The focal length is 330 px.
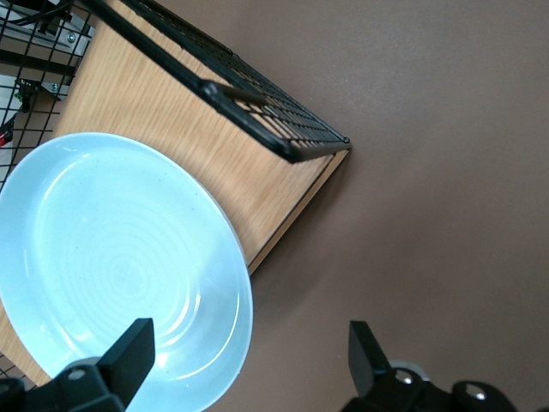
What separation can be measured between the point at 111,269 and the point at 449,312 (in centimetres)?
30.6

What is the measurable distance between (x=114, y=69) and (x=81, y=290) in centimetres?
14.9

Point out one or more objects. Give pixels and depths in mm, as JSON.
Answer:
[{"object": "plate", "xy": [112, 275], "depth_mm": 218}]

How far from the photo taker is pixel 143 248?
0.679 feet

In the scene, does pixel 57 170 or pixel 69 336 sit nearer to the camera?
pixel 57 170

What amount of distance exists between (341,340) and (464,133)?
242 millimetres

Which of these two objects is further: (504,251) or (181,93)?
(504,251)

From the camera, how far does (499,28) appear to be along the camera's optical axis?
0.880 feet

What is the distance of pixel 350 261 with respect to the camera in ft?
1.125

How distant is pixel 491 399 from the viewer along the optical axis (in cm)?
9.2

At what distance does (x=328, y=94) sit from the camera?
0.315 metres

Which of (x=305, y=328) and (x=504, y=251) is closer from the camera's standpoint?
(x=504, y=251)

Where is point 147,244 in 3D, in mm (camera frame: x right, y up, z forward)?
(-81, -23, 206)

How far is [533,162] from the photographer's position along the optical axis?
0.919 feet

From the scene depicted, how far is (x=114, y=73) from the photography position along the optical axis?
19.1 cm

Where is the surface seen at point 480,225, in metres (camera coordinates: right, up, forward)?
(0.187, -0.016, 0.302)

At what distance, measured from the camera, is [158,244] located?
20.4 centimetres

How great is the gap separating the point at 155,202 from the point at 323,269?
0.208 m
